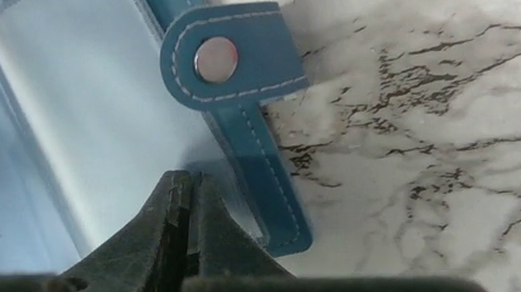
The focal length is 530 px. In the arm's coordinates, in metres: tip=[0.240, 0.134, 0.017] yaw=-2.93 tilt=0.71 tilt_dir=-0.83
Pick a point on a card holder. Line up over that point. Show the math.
Card holder: at (56, 91)
Spot straight below the gripper: (203, 176)
Offset right in the image ~ -0.044 m
Offset up in the image ~ 0.023 m
Image right, in the arm's axes = (cos(yaw), sin(yaw)) = (cos(-2.93), sin(-2.93)) = (-0.978, -0.210)
Image up, in the arm's axes = (-sin(yaw), cos(yaw)) = (0.210, -0.978)
Move = offset right * image right + offset up * image up = -0.044 * (-0.978, -0.210) + 0.023 * (0.210, -0.978) = (0.048, -0.013) m
Goal = tip + move = (0.240, 0.134) + (0.048, -0.013) = (0.288, 0.121) m
Distance to move = sqrt(0.048**2 + (-0.013)**2) = 0.050 m
Lined up before moving (within 0.02 m)? 0.050 >= 0.02, so no
